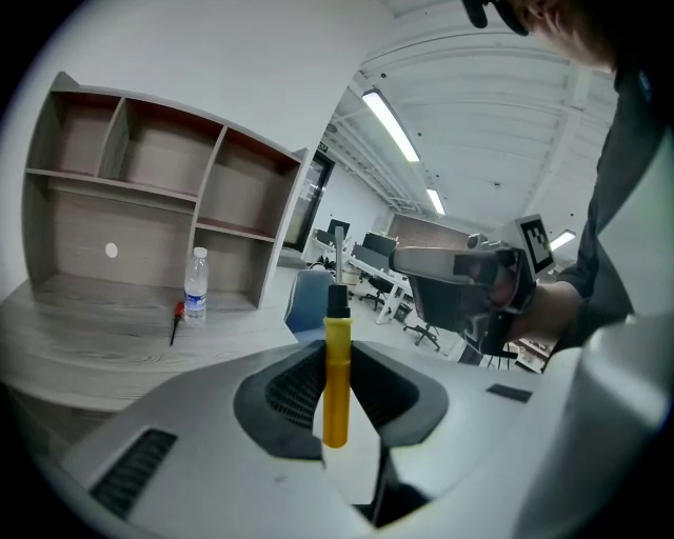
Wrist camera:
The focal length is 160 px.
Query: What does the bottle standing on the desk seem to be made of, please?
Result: Clear plastic
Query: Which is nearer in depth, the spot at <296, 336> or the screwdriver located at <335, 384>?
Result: Should be the screwdriver located at <335, 384>.
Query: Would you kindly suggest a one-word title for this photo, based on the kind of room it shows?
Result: Office
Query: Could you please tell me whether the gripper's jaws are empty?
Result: No, the jaws are holding a tool with a yellow handle.
